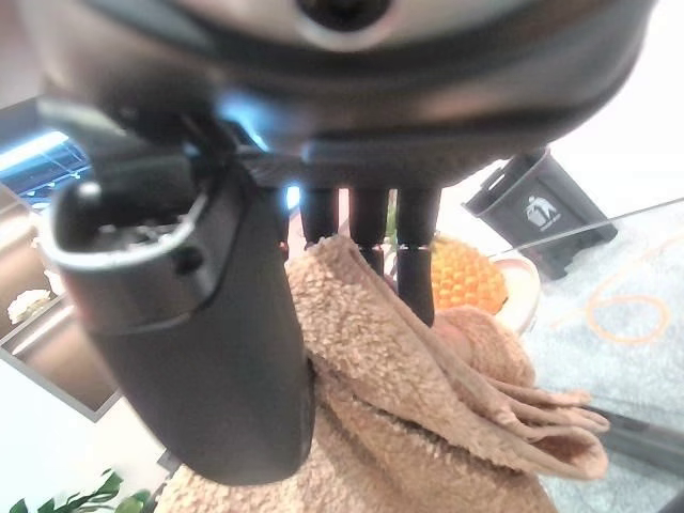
<question>What is the depth value of the spot at pixel (284,335), in inches? Tell me briefly.</question>
<answer>2.6 inches or so.</answer>
<question>Which one is closer to the lens, the spot at pixel (488,74) or the spot at pixel (293,481), in this image? Tell me briefly.</question>
<answer>Looks like the spot at pixel (488,74).</answer>
<question>The spot at pixel (457,496) vs the spot at pixel (494,270): is the first one nearer the camera?</question>
<answer>Yes.</answer>
<question>Estimate how far from the lens the spot at pixel (176,444) is. Use inches. Tell me briefly.</question>
<answer>2.5 inches from the camera.</answer>
<question>The spot at pixel (387,391) is how far from the camera, in inches? Tell me briefly.</question>
<answer>Depth: 3.1 inches.</answer>
